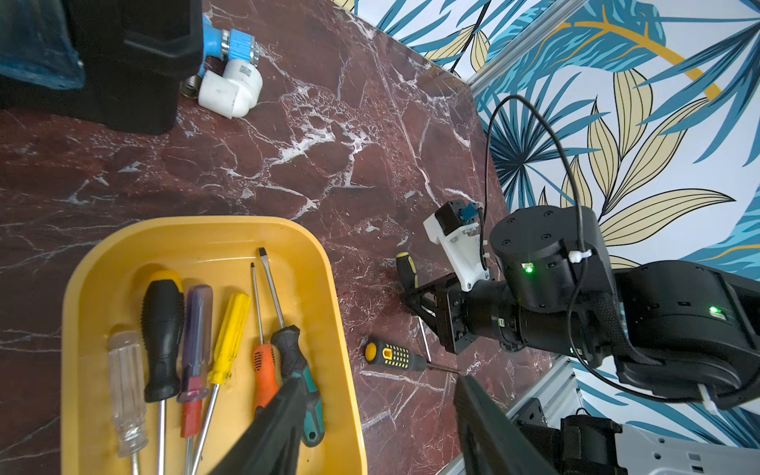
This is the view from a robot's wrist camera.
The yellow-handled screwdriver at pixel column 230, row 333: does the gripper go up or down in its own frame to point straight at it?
Down
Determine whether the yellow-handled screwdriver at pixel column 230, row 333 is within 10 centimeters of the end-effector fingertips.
No
